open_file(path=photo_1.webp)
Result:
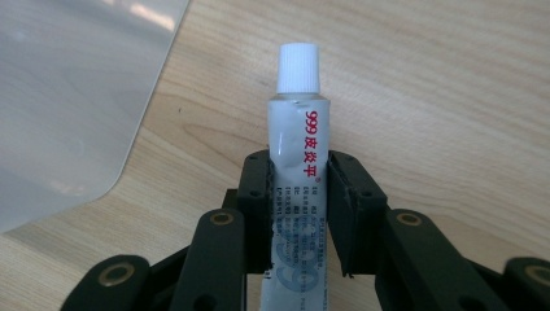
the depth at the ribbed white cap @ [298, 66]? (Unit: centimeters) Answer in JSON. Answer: {"estimate_cm": 9.1}
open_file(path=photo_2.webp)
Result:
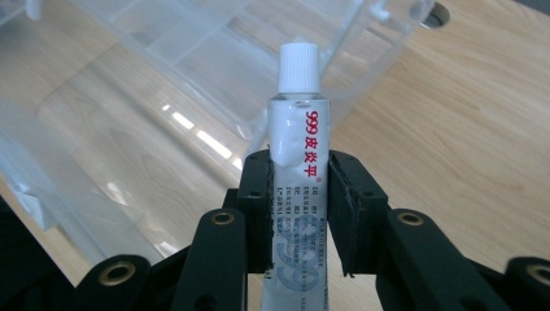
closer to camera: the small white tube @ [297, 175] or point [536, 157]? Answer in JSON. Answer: {"estimate": "small white tube @ [297, 175]"}
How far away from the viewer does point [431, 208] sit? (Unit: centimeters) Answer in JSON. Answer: {"estimate_cm": 28.4}
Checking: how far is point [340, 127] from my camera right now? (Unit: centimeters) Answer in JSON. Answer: {"estimate_cm": 32.2}
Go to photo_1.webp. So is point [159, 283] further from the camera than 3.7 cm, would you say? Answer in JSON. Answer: {"estimate": true}
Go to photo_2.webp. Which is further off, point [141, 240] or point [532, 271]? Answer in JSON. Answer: {"estimate": "point [141, 240]"}
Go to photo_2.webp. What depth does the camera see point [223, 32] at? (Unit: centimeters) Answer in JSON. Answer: {"estimate_cm": 37.7}
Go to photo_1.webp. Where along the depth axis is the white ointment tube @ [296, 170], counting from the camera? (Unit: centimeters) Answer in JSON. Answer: {"estimate_cm": 9.2}
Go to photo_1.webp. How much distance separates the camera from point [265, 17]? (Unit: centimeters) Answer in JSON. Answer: {"estimate_cm": 13.2}
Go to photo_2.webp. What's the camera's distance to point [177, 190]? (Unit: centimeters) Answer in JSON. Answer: {"estimate_cm": 30.0}
